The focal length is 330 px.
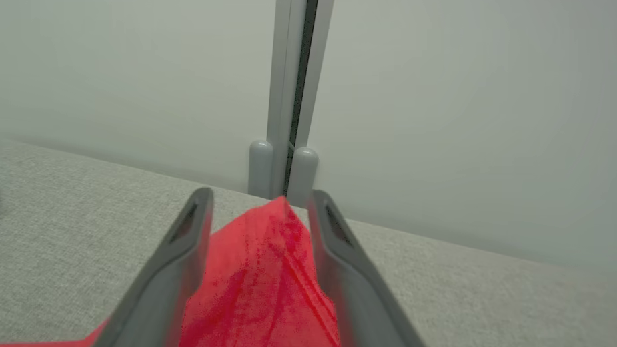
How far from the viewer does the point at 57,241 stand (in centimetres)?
18.8

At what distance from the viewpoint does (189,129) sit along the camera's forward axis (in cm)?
52.7

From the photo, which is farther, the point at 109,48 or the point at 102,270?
the point at 109,48

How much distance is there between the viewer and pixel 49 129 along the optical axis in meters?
0.58

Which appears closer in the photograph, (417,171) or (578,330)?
(578,330)

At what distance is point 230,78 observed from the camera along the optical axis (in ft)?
1.54

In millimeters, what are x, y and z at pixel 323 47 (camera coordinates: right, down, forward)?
(18, -164, 431)

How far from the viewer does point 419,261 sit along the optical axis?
0.24 metres

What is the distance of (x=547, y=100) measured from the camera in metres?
0.42

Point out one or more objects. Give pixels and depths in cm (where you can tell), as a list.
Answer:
- grey post (292, 77): 46.3 cm
- red hem (253, 316)

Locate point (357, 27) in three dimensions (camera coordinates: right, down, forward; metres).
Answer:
(0.058, -0.178, 0.411)

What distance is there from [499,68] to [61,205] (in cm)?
47.4

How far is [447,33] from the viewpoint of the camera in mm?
401

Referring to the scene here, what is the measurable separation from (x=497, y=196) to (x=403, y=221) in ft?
0.46

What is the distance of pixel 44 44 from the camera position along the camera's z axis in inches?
18.71

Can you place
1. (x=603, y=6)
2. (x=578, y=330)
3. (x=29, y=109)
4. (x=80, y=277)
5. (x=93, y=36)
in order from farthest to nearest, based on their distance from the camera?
(x=29, y=109)
(x=93, y=36)
(x=603, y=6)
(x=578, y=330)
(x=80, y=277)

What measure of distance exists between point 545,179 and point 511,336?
357 millimetres

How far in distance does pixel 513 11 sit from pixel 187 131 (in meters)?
0.46
